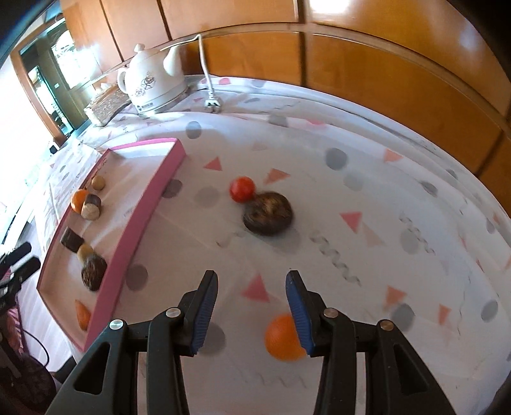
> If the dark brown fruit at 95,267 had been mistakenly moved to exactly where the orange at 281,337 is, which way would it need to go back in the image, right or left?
Left
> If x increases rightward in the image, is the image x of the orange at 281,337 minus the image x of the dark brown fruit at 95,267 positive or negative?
Positive
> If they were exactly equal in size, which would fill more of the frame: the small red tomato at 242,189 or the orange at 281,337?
The orange
